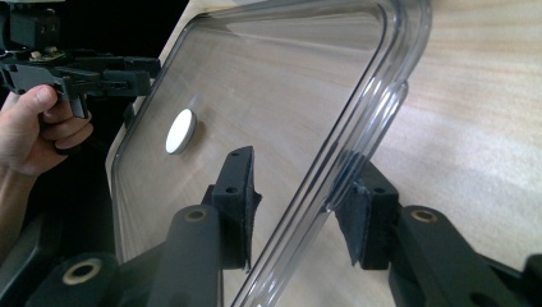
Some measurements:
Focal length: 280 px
**Question:** Estimate the distance from the camera to the point at (247, 59). (Unit: mm) No need to be exact.
**Answer:** 196 mm

**Question:** Estimate the distance from the camera to the point at (256, 149). (Unit: mm) No need to be exact.
**Answer:** 155 mm

**Question:** Estimate the distance from the camera to the point at (137, 147). (Unit: mm) No need to be exact.
**Answer:** 297 mm

**Question:** Estimate the distance from the camera to the point at (433, 40). (Unit: mm) No need to be exact.
**Answer:** 104 mm

**Question:** Estimate the distance from the camera to the point at (336, 232). (Unit: mm) No need to be exact.
**Answer:** 105 mm

**Question:** Estimate the distance from the camera to the point at (189, 86). (Unit: mm) No need to be exact.
**Answer:** 254 mm

**Question:** Where along the depth axis is the point at (206, 31), counting from the camera (mm)? No need to be exact.
**Answer:** 272 mm

**Question:** Any idea how far the point at (256, 149) is from the point at (206, 31) (mm)? No need to be exact.
**Answer:** 174 mm

